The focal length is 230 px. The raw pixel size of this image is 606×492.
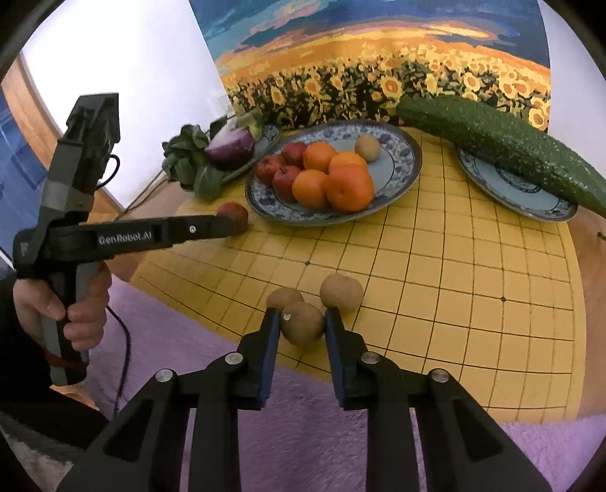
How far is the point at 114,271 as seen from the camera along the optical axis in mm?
282

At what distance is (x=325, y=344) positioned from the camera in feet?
0.43

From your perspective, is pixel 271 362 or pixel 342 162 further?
pixel 342 162

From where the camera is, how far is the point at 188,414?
0.200ft

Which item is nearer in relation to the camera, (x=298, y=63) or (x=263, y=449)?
(x=263, y=449)

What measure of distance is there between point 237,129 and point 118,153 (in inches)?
13.52

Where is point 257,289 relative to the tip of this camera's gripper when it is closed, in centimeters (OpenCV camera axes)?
(-3.6, -0.9, 4.3)

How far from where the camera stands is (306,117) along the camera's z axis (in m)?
0.31

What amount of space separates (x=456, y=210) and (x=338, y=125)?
181mm

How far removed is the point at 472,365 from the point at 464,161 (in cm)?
17.4

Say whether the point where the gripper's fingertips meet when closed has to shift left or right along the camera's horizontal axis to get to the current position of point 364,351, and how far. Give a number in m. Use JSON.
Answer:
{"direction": "right", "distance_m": 0.022}

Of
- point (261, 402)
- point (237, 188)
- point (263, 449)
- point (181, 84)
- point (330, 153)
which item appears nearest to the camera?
point (261, 402)

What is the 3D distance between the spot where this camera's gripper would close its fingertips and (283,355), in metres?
0.03

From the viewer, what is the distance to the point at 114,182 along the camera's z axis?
1.314 feet

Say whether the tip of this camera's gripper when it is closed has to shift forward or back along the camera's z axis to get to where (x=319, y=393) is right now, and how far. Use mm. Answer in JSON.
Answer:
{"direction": "back", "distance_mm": 20}

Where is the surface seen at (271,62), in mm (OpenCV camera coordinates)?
(-48, -280, 255)

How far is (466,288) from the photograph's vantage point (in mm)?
120

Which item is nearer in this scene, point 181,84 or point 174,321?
point 174,321

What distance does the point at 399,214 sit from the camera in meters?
0.17

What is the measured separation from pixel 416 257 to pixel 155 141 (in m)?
0.53

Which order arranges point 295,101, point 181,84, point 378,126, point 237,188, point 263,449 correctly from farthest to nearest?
point 181,84 → point 295,101 → point 237,188 → point 378,126 → point 263,449

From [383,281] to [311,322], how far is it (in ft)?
0.19

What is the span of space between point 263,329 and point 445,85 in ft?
1.01

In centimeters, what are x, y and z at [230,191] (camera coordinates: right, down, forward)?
(-9.2, -7.6, 27.3)

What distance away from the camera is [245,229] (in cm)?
21.5

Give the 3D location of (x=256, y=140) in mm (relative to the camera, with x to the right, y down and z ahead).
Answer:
(-74, -172, 323)

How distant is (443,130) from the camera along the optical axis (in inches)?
6.54
